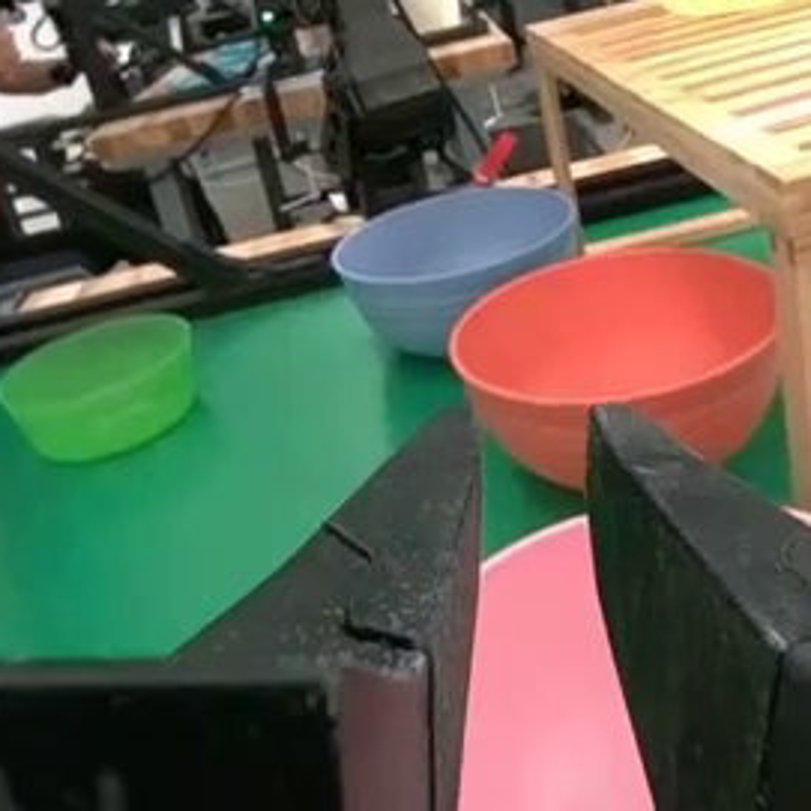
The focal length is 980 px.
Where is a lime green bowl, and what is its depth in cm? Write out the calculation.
Location: (94, 396)
Endpoints: (13, 421), (191, 361)
Apparent size = √((191 − 13)² + (421 − 361)²) = 188 px
Physical size ≈ 10.6 cm
Distance = focal length × physical size ÷ apparent size = 980 × 10.6 ÷ 188 = 55.3 cm
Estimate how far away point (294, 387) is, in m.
0.60
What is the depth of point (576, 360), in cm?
48.7
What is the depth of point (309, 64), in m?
1.84
